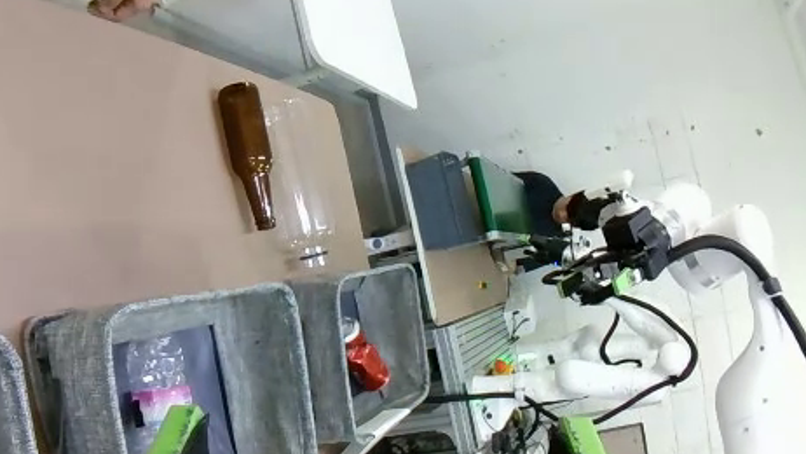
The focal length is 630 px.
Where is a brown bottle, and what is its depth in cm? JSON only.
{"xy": [239, 102], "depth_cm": 79.8}
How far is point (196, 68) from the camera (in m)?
0.793
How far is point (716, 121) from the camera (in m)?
3.071
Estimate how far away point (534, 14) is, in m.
3.174
